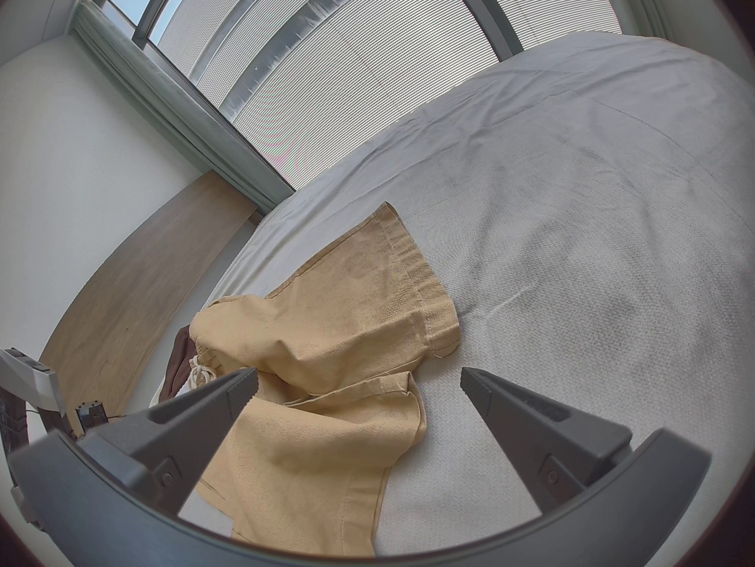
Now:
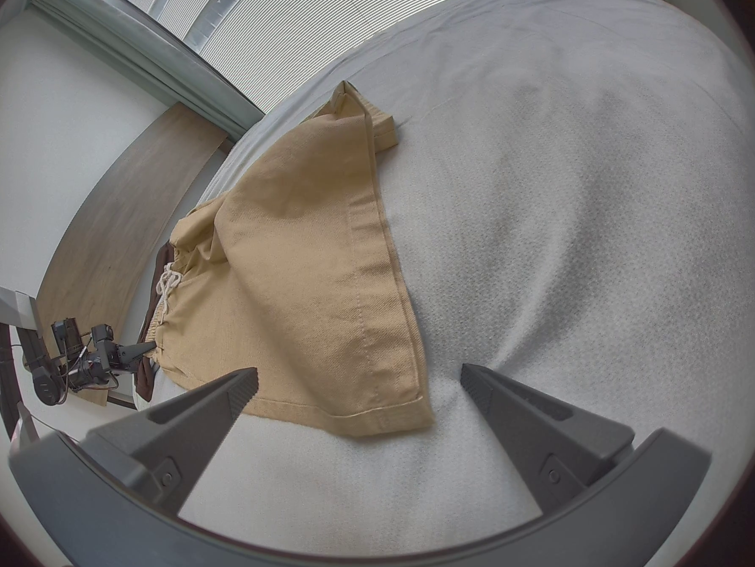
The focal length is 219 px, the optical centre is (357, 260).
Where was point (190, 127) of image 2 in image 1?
[221, 196]
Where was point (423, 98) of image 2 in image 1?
[488, 272]
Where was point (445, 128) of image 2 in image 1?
[521, 350]
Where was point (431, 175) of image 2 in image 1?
hidden
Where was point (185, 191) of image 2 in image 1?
[211, 262]
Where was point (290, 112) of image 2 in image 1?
[320, 208]
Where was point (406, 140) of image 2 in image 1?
[472, 352]
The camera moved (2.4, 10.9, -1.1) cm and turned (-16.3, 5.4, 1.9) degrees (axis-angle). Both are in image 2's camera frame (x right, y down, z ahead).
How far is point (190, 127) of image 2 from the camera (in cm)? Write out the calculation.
In image 1: (221, 196)
Lens distortion: too large to triangulate
Estimated depth ≈ 93.2 cm
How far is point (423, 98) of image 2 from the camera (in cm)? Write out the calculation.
In image 1: (488, 272)
Lens distortion: too large to triangulate
Estimated depth ≈ 16.6 cm
